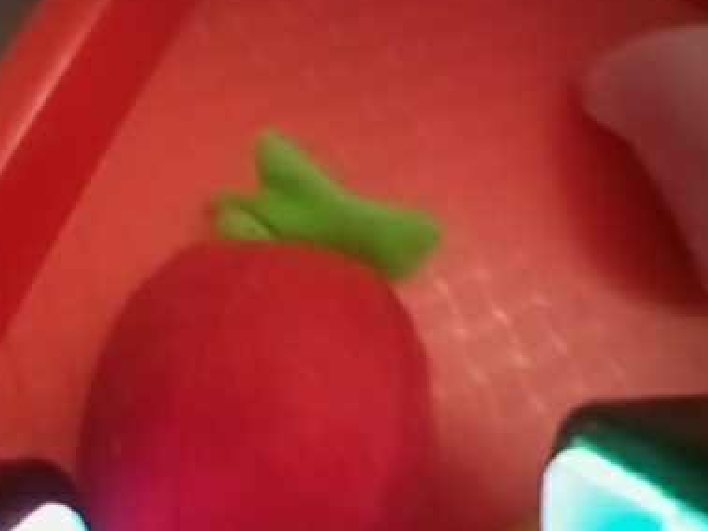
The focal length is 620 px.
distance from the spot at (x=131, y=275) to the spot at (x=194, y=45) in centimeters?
4.6
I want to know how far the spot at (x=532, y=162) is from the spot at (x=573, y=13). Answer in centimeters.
3.5
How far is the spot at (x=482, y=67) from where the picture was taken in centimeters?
12.2
